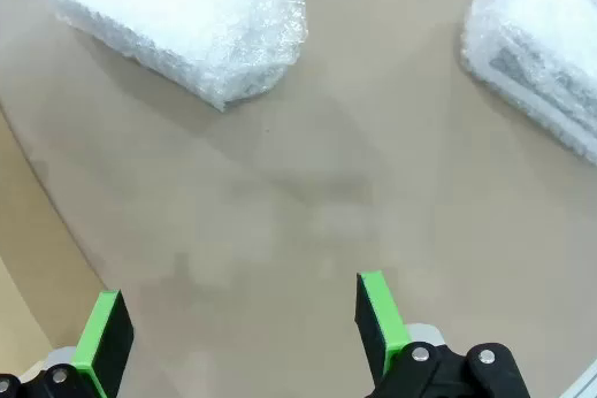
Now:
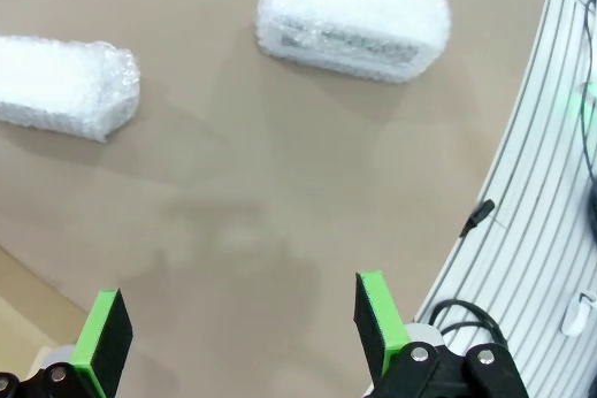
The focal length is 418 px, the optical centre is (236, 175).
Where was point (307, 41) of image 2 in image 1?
[536, 75]
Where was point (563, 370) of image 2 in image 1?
out of view
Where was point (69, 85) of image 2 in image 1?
[198, 18]
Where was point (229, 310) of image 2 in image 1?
[302, 378]
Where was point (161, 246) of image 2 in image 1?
[249, 271]
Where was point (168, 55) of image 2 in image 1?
[340, 26]
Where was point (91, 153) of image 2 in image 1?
[199, 118]
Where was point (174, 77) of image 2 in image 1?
[339, 57]
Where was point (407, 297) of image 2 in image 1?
out of view
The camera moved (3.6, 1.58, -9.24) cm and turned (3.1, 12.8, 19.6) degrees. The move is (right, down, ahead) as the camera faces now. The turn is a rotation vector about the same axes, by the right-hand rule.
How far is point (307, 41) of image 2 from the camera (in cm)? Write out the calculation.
In image 1: (536, 75)
Lens distortion: too large to triangulate
Depth ≈ 30.2 cm
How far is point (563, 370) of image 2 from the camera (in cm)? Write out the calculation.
In image 1: out of view, so can't triangulate
Depth ≈ 45.6 cm
